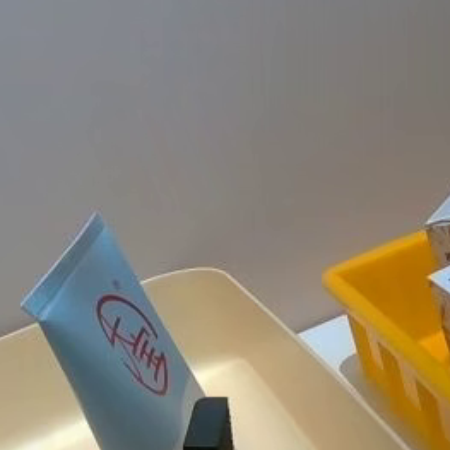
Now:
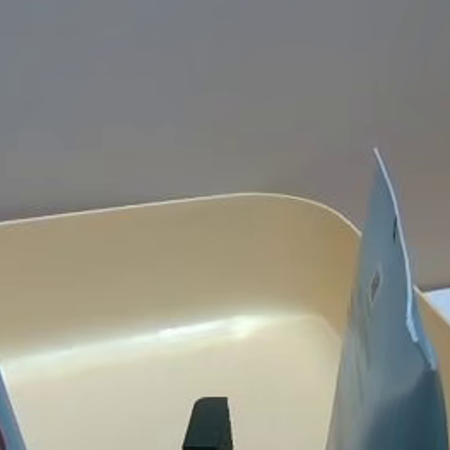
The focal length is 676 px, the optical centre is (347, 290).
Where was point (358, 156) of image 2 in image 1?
[236, 224]
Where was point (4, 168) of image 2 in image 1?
out of view
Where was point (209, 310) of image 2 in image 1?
hidden
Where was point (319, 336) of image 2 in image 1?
[242, 375]
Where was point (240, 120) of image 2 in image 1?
[129, 224]
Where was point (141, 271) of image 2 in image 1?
hidden
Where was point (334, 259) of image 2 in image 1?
[231, 309]
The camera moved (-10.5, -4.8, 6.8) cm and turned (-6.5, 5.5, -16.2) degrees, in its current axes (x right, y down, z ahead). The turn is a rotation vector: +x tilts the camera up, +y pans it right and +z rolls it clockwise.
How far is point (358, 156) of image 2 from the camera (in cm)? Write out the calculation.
In image 1: (236, 224)
Lens distortion: small
Without the rotation = (236, 224) rotated by (6.5, -5.5, 16.2) degrees = (201, 105)
Disparity in x = 201 - 358 = -157 px
Pixels from centre = 201 - 347 = -146 px
Depth = (focal length · move right - pixels from centre · move ahead) / disparity = (676 · (-10.5) - (-146) · 6.8) / (-157) = (-7098 - (-992.8)) / (-157) = -6105.2 / (-157) = 38.9 cm
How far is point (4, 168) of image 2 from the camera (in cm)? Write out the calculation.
In image 1: out of view, so can't triangulate
Depth ≈ 33.1 cm
